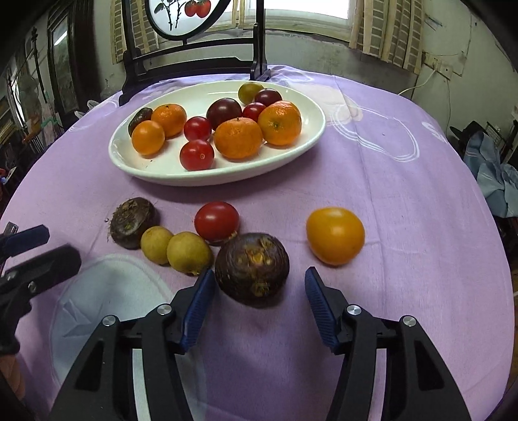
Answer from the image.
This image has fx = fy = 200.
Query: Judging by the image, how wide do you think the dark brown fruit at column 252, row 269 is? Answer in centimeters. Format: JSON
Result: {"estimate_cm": 4.2}
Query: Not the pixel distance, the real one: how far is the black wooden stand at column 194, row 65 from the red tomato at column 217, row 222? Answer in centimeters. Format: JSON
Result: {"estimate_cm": 43.1}
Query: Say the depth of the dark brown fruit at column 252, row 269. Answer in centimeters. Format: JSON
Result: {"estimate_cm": 10.4}
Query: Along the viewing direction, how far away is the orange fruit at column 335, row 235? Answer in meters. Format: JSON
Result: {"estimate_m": 0.113}
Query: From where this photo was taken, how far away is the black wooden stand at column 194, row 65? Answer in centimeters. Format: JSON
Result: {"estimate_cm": 33.5}
